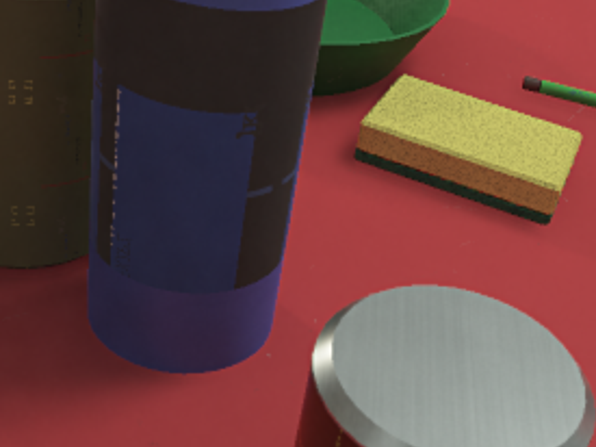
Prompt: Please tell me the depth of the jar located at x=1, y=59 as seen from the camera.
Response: 0.38 m.

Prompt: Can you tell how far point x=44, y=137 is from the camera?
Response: 0.40 m.

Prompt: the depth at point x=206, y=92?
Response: 0.33 m.

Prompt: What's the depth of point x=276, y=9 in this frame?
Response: 0.32 m.

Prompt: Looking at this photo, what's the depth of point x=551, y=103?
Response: 0.65 m.

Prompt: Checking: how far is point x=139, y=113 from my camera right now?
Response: 0.34 m.

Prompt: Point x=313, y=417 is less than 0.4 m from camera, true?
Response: Yes.

